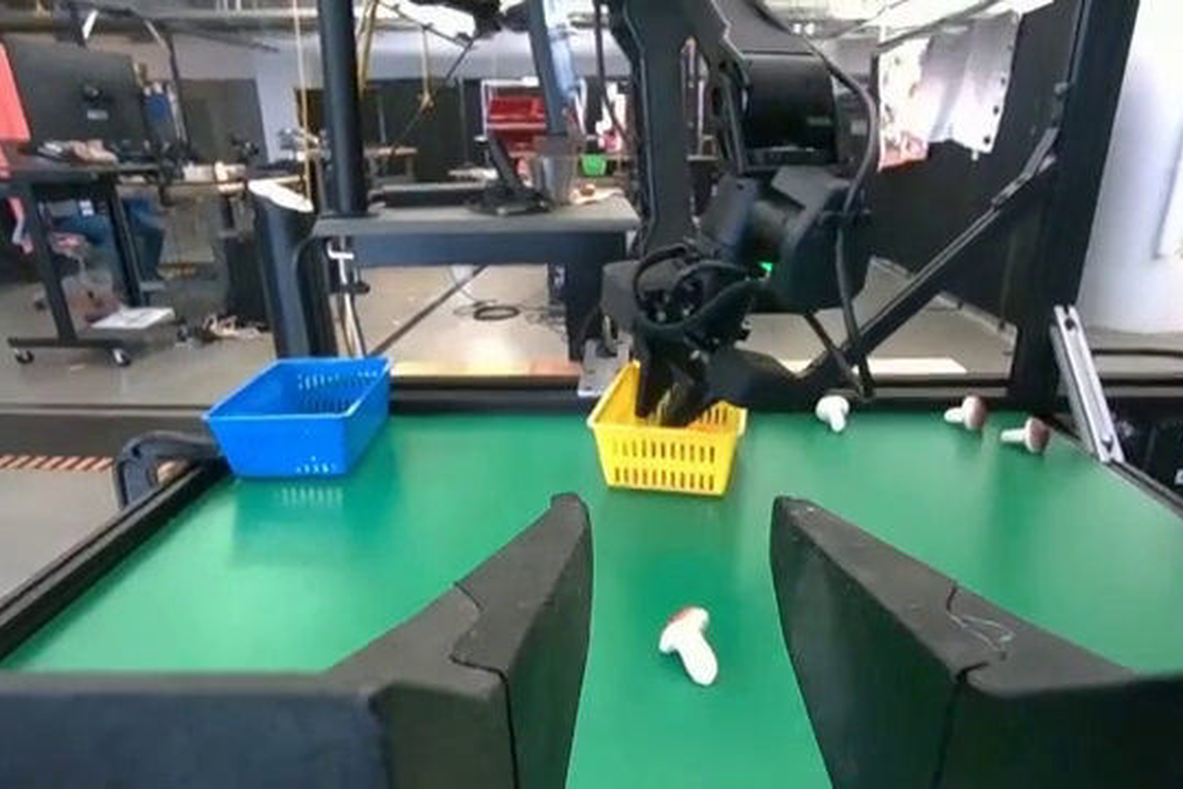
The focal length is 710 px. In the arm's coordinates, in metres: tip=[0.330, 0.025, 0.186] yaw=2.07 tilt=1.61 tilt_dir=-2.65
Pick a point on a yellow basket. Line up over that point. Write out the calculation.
Yellow basket: pixel (653, 459)
Spot straight below the gripper: below the picture
Error right in the picture ≈ 0.013 m
Error up in the picture ≈ 0.390 m
Picture right, in the arm's axes = (cos(yaw), sin(yaw)) = (cos(2.07), sin(2.07)) = (-0.479, 0.878)
Picture up, in the arm's axes = (-sin(yaw), cos(yaw)) = (-0.878, -0.479)
Move = error right × picture right + error up × picture up = 0.013 × (-0.479, 0.878) + 0.390 × (-0.878, -0.479) = (-0.349, -0.175) m
New position = tip + move = (0.330, 0.025) + (-0.349, -0.175) = (-0.019, -0.150) m
Length of the move = √((-0.349)² + (-0.175)²) = 0.390 m
Lined up to begin with (within 0.02 m)? 0.390 ≥ 0.02, so no
